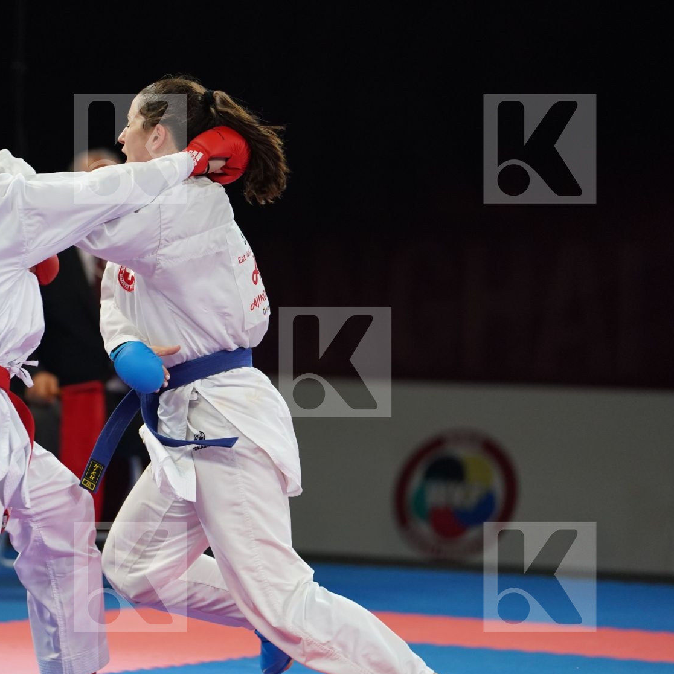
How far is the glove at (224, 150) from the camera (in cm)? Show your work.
Edge pixels: (186, 149), (249, 149)
Physical size ~ 14.2 cm
Size in pixels = 249 - 186 = 63 px
Focal length ~ 6030 px
Depth = focal length * physical size / size in pixels = 6030 * 14.2 / 63 = 1359.1 cm
